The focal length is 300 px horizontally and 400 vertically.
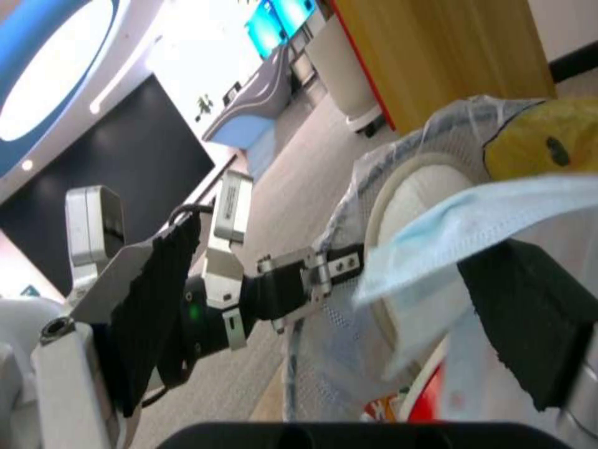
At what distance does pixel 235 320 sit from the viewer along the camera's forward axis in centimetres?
21.9

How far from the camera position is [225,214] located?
0.201 metres

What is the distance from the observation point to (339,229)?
205 mm

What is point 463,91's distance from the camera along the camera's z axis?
0.420 m

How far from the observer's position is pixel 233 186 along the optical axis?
0.200 metres

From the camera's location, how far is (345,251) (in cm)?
20.6

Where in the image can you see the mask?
(474, 225)

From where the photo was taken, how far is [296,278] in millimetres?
217

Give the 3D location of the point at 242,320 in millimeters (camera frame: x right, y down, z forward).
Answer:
(-42, 54, 222)

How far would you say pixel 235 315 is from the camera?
21.8 centimetres
